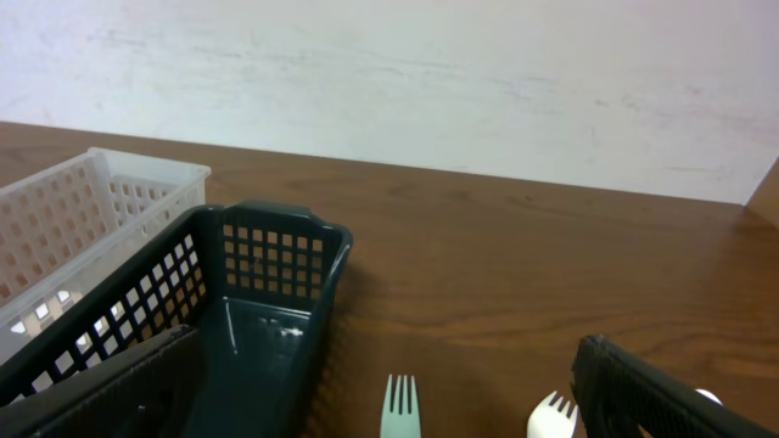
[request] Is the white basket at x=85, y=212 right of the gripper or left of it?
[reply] left
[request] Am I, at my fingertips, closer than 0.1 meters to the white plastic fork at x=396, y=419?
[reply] No.
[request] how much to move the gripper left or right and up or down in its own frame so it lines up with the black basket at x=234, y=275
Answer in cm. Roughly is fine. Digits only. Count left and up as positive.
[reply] +13, -11
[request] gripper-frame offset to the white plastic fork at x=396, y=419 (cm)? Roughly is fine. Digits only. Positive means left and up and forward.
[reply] -1, -15, +11
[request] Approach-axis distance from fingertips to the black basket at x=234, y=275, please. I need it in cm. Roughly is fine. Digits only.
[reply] 21
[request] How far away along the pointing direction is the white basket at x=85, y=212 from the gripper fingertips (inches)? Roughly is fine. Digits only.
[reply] 10
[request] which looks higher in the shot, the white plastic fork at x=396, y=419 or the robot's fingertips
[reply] The robot's fingertips.
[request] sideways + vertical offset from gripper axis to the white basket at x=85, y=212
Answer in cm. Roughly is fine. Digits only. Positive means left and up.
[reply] +28, -7
